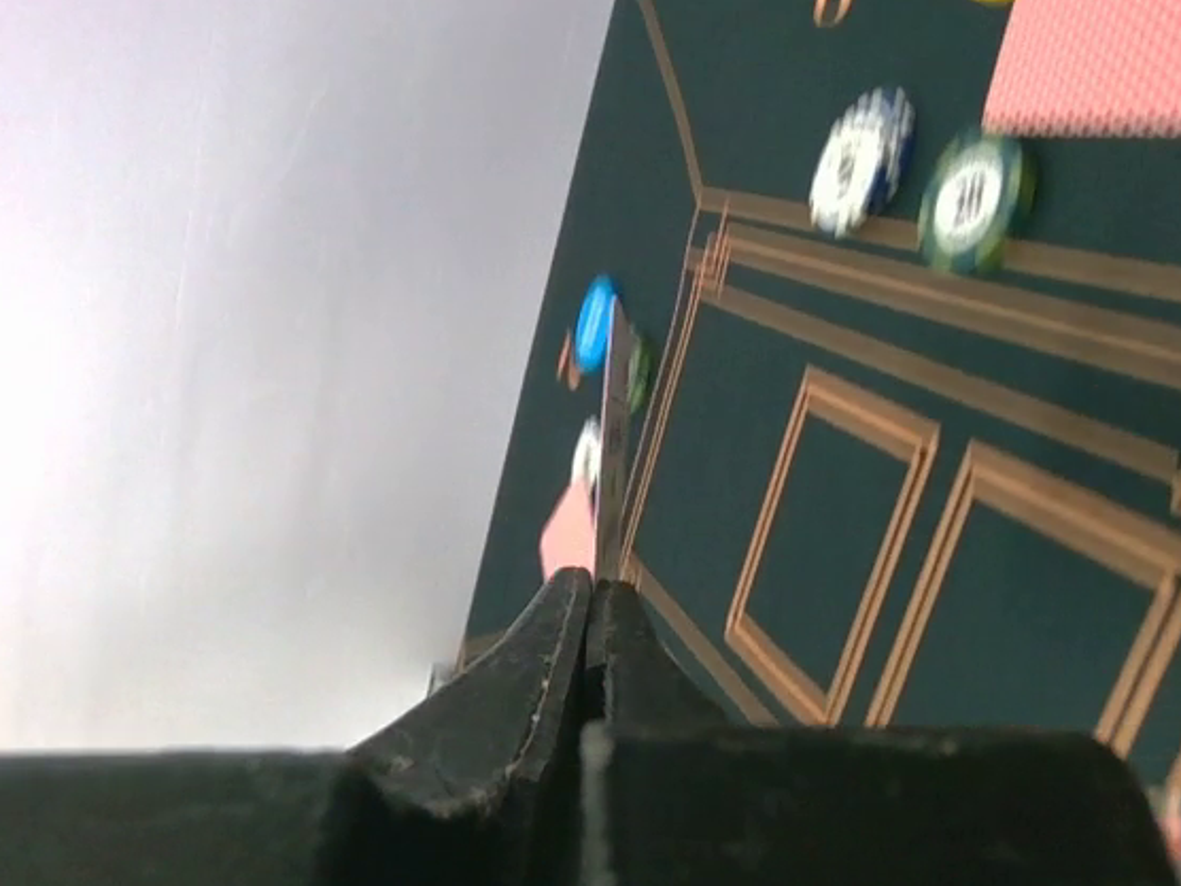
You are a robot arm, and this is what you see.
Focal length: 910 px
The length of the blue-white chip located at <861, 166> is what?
2.1 in end to end.
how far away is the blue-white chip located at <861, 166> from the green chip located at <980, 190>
I'd say 2.3 in.
